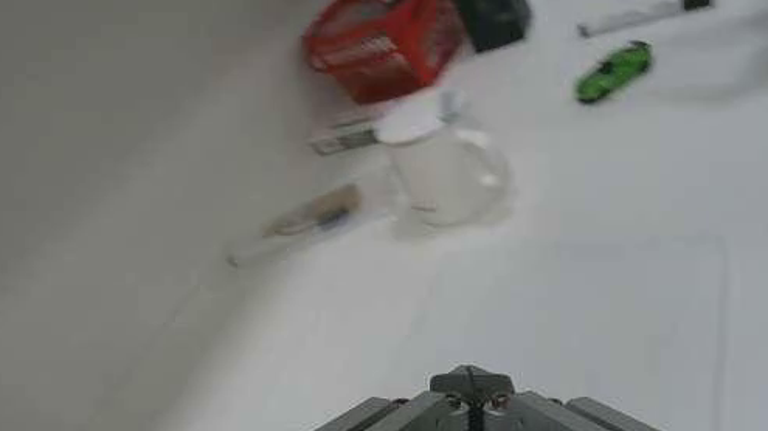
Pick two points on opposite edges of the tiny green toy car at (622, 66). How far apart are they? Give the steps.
True size ≈ 8.3 cm
Endpoints: (577, 97), (650, 48)
Apparent size = √((650 - 577)² + (97 - 48)²) = 88 px
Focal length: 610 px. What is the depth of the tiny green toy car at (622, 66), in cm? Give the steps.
Depth = focal length × true size / apparent size = 610 × 8.3 / 88 = 57.5 cm
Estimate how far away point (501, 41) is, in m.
0.78
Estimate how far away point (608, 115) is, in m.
0.57
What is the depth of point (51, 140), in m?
0.56
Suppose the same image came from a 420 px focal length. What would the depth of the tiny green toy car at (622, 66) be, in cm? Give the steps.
Depth = focal length × true size / apparent size = 420 × 8.3 / 88 = 39.6 cm
